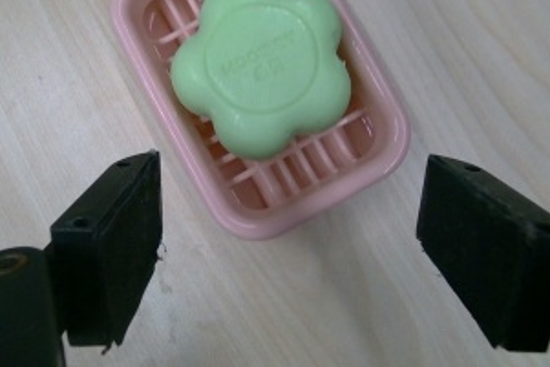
### Based on the photo, is the pale green flower-shaped soap at pixel (258,70) narrow enough to grip with fingers that open to 10 cm?
1. No
2. Yes
2. Yes

### To be placed on the pale green flower-shaped soap at pixel (258,70), does the pink soap dish at pixel (264,196) have to go down or up in the frame?
1. up
2. down
1. up

